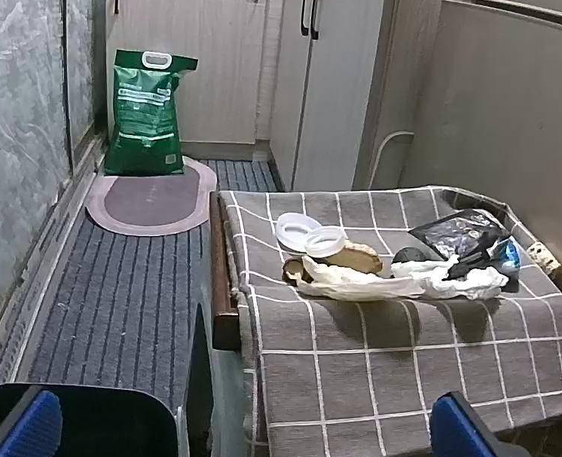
[request] What's the distance from my viewpoint to the surface at (x=160, y=276)? Roughly is fine. Answer in a sentence.
[reply] The image puts the surface at (x=160, y=276) at a depth of 1048 mm.
[request] Check the photo: how much farther is the surface at (x=375, y=59) than the surface at (x=471, y=332)? Roughly is fine. Answer in a sentence.
[reply] With the surface at (x=471, y=332) set to zero depth, the surface at (x=375, y=59) sits at 422 mm.
[request] Verify: the surface at (x=182, y=6) has smaller depth from the camera than the surface at (x=162, y=305). Reply YES or NO.
[reply] NO
[request] Checking: how far is the surface at (x=123, y=102) from my camera right now? Roughly is fine. Answer in a sentence.
[reply] In this image, the depth of the surface at (x=123, y=102) is roughly 1407 mm.
[request] Depth estimate for the surface at (x=38, y=393), please. Roughly is fine. Answer in a sentence.
[reply] In this image, the depth of the surface at (x=38, y=393) is roughly 96 mm.
[request] The surface at (x=123, y=102) is how far from the surface at (x=182, y=6)? Roughly is fine. Answer in a sentence.
[reply] A straight line from the surface at (x=182, y=6) to the surface at (x=123, y=102) would be 379 mm long.
[request] how far away is the surface at (x=375, y=59) from the surface at (x=162, y=305)
Roughly is fine. Answer in a sentence.
[reply] The 3D distance between the surface at (x=162, y=305) and the surface at (x=375, y=59) comes to 650 mm.
